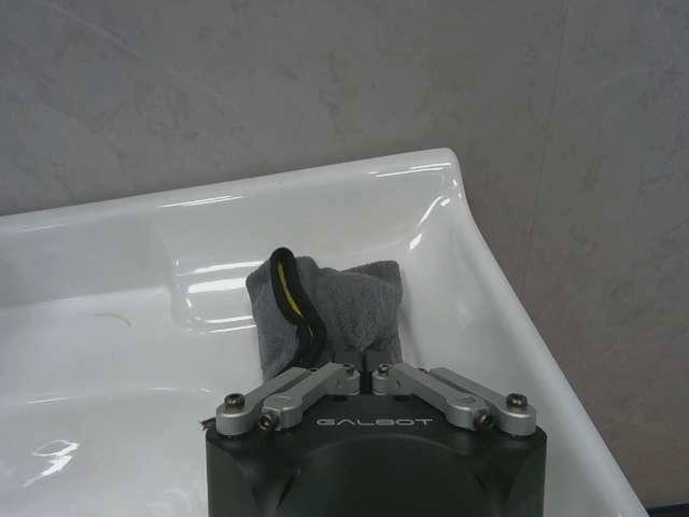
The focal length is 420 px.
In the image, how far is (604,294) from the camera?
42.4 cm

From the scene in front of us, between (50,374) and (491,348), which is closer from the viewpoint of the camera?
(491,348)

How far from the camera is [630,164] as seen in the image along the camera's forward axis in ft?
1.10

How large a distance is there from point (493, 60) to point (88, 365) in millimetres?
341

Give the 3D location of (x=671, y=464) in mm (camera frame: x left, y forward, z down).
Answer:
(-523, 657, 319)

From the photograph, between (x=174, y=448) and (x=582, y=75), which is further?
(x=582, y=75)

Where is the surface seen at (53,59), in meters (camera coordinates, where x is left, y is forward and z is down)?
(0.177, 0.259, -0.125)

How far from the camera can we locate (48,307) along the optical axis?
0.33 metres

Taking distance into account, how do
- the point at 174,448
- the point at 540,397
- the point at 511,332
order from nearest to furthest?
the point at 540,397, the point at 511,332, the point at 174,448

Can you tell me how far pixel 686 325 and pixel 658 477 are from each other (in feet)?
1.25

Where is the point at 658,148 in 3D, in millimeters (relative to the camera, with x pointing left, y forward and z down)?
(-253, 330, -90)

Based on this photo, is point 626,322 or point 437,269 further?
point 626,322

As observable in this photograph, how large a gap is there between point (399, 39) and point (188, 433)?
0.27 metres

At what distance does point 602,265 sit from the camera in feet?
1.31

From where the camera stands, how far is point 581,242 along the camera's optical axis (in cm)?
38.1

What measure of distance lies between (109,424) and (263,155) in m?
0.20

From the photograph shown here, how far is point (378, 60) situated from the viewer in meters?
0.28

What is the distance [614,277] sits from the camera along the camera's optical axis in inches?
16.16

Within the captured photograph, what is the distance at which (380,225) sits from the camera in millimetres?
296

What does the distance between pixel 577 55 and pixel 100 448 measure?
15.68 inches

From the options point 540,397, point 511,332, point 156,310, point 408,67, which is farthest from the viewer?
point 156,310

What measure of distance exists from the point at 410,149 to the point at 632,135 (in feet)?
0.57

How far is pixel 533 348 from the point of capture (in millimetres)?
193
